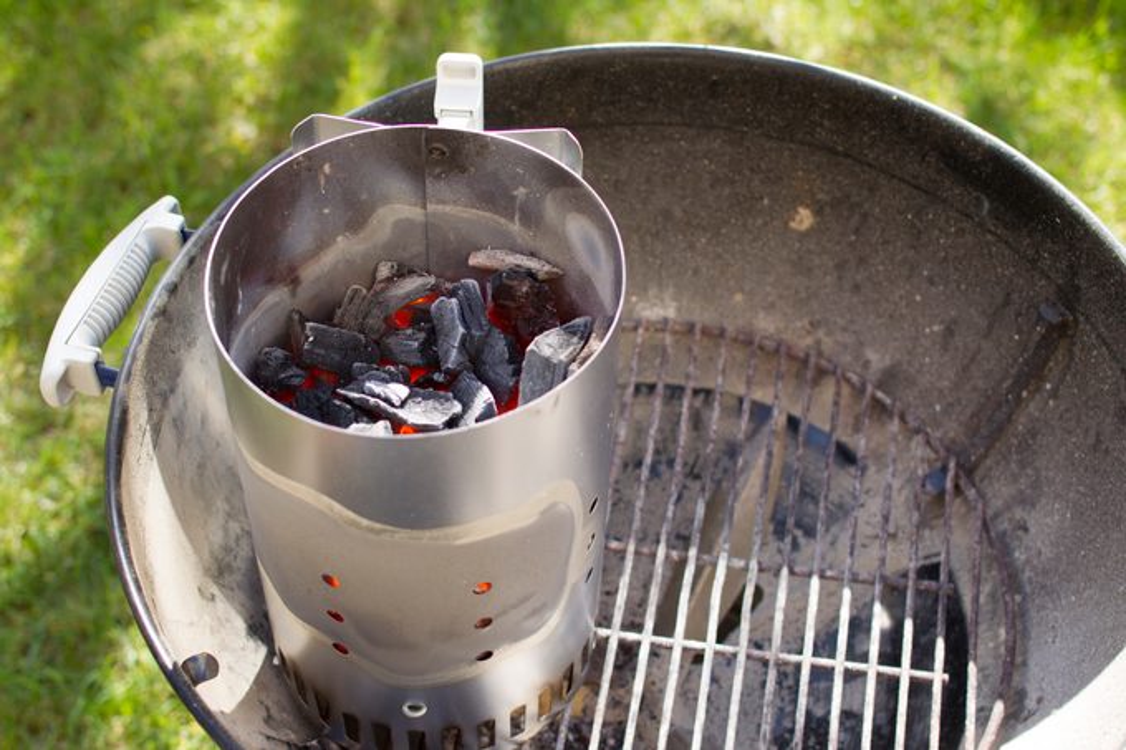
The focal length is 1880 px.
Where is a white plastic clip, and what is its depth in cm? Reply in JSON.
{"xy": [459, 91], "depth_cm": 100.0}
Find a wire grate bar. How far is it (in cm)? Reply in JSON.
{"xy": [817, 565], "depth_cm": 111.8}
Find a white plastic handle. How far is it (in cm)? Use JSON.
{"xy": [106, 302], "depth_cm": 100.3}
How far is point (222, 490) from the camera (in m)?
1.088
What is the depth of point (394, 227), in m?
1.017
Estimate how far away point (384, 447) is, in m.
0.839
